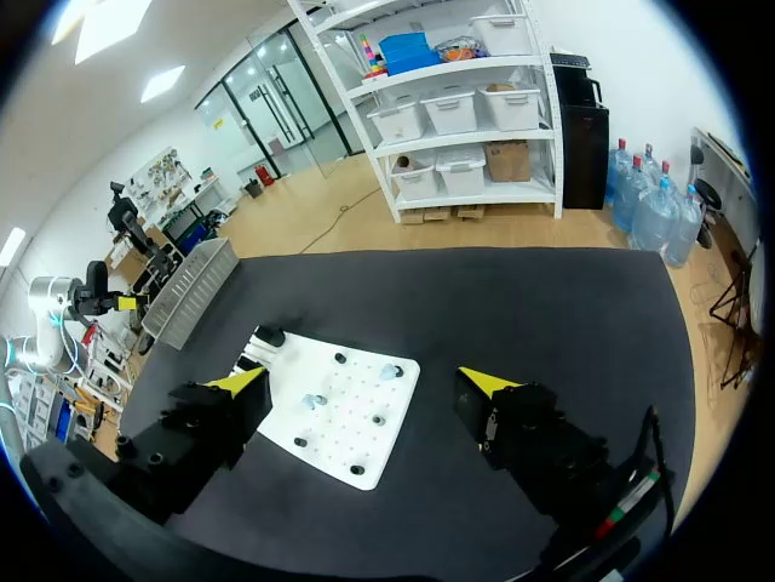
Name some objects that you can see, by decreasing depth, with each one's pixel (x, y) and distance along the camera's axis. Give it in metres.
1. white storage bin: [422, 183]; 1.522 m
2. white storage bin: [460, 169]; 1.328 m
3. cardboard box: [506, 161]; 1.284 m
4. white metal shelf: [534, 190]; 1.264 m
5. white storage bin: [401, 119]; 1.227 m
6. white metal shelf: [487, 132]; 1.074 m
7. white storage bin: [451, 109]; 1.068 m
8. white storage bin: [516, 109]; 0.890 m
9. gray plastic basket: [174, 313]; 0.480 m
10. white perforated board: [340, 411]; 0.270 m

